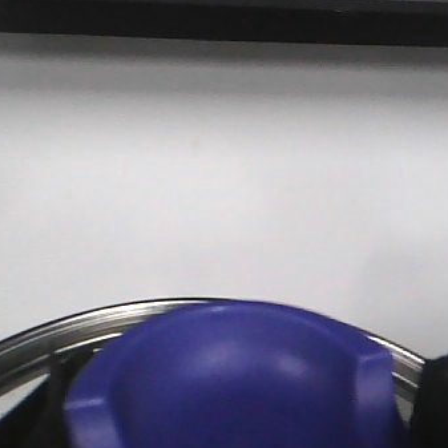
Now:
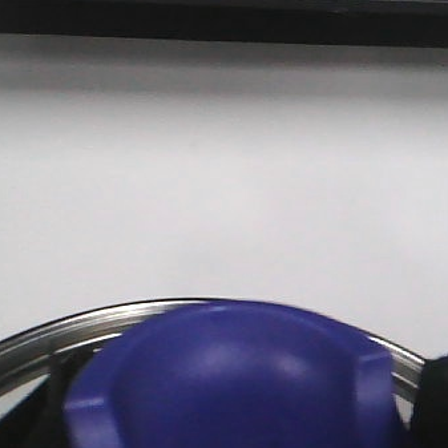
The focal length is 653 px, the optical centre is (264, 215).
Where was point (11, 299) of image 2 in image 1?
[12, 299]
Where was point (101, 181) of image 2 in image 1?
[103, 180]
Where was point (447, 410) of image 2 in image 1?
on the gripper
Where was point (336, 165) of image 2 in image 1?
[338, 165]
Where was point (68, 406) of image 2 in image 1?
on the gripper
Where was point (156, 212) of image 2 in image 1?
[157, 211]
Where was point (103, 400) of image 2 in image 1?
on the gripper
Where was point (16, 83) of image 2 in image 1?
[18, 82]
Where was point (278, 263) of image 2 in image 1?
[279, 263]
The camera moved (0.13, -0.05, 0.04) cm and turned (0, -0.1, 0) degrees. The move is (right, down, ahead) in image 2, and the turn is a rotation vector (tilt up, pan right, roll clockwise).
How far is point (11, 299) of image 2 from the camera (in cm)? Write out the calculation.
Same point in image 1: (12, 299)
Lens distortion: small
Corrected for the turn = (12, 299) rotated by (0, 0.1, 0) degrees = (13, 299)
Disparity in x = 13 - 11 = 2 px, too small to triangulate
Depth: about 40.9 cm
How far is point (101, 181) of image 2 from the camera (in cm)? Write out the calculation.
Same point in image 1: (103, 180)
Lens distortion: small
Corrected for the turn = (103, 180) rotated by (0, 0.1, 0) degrees = (104, 180)
Disparity in x = 104 - 101 = 3 px, too small to triangulate
Depth: about 38.2 cm
